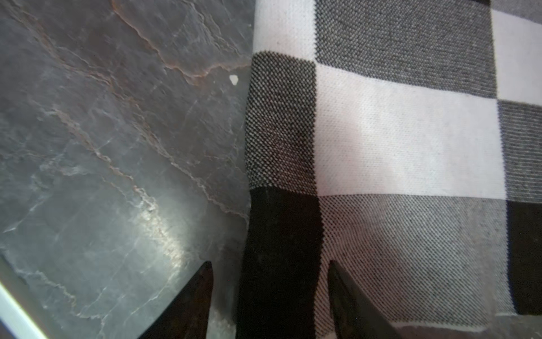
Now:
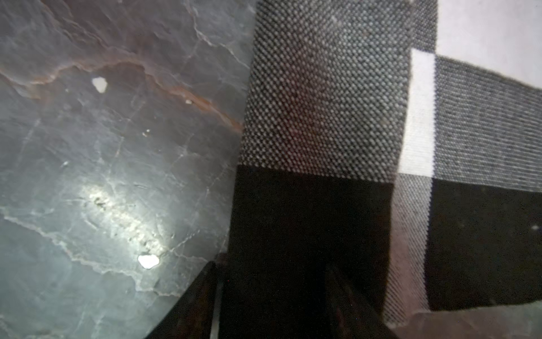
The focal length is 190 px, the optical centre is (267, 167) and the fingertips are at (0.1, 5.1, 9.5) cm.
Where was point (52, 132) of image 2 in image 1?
[203, 109]
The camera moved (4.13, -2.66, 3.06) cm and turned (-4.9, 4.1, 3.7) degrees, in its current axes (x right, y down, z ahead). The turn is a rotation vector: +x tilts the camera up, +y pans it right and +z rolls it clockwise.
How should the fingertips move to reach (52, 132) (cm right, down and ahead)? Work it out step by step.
Match in image 1: (203, 109)
Lens distortion: small
Corrected for the turn = (203, 109) rotated by (4.9, -4.1, -3.7) degrees = (181, 94)
Parallax in x = 181 - 52 = 129 px
Pixels from centre = 181 - 267 = -86 px
Depth = (focal length * move right - pixels from centre * move ahead) / parallax = (190 * 4.13 - (-86) * 3.06) / 129 = (784.7 - (-263.16)) / 129 = 1047.86 / 129 = 8.1 cm
Right of the camera = (x - centre x) * depth / focal length = (52 - 267) * 8.1 / 190 = -9.2 cm
Down from the camera = (y - centre y) * depth / focal length = (132 - 167) * 8.1 / 190 = -1.5 cm
Offset = (right, down, depth) - fingertips = (-9.2, -1.5, 8.1) - (0.1, 5.1, 9.5) = (-9.3, -6.6, -1.4) cm
Between the fingers? no
